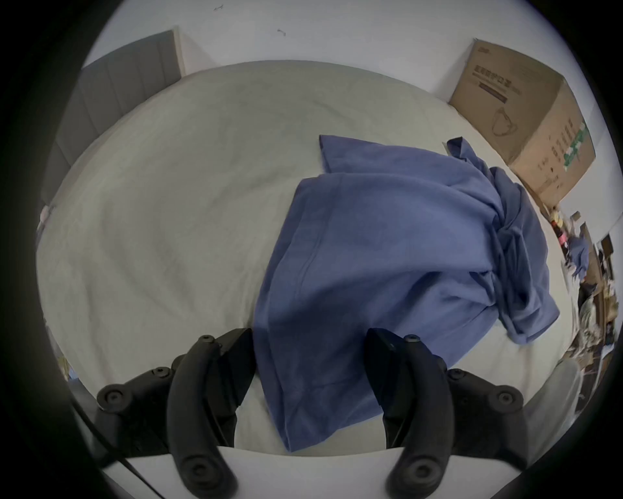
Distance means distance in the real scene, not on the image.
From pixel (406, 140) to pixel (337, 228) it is two hundred millimetres.
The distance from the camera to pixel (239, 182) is one hundred forty-seven millimetres.
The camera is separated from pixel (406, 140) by two hundred seventeen millimetres.
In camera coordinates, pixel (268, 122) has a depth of two hundred millimetres.
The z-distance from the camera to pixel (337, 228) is one hundred forty-five millimetres.
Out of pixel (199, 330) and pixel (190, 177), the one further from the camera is pixel (190, 177).
